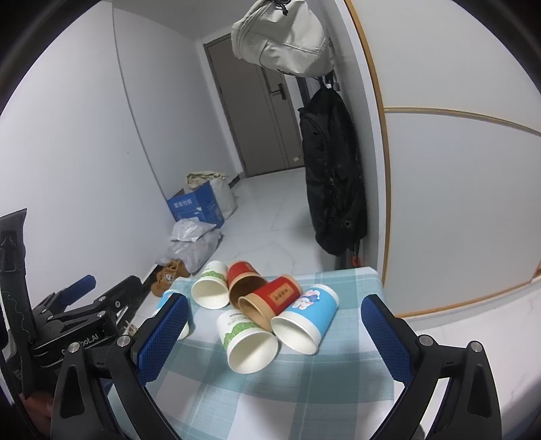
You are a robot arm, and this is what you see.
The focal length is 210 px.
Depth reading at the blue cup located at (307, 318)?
230 millimetres
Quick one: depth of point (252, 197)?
2002 millimetres
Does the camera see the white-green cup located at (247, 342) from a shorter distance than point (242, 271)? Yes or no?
yes
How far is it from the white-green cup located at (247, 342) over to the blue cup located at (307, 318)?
84 millimetres
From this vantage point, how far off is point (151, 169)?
1267 millimetres
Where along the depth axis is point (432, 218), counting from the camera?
327 millimetres
